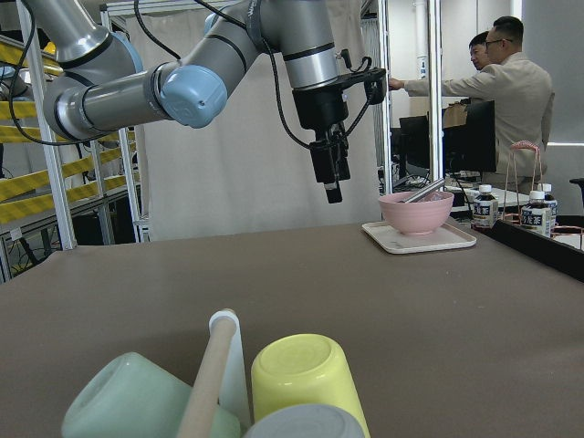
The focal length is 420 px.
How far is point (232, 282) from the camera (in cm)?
89.2
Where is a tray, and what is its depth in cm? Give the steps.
Position in the image: (447, 237)
Edge pixels: (371, 237), (475, 240)
Size in pixels = √((475 − 371)² + (240 − 237)²) = 104 px
Physical size ≈ 25.0 cm
Depth = focal length × physical size / size in pixels = 420 × 25.0 / 104 = 101.0 cm
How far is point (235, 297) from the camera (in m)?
0.806
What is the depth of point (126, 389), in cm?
24.1
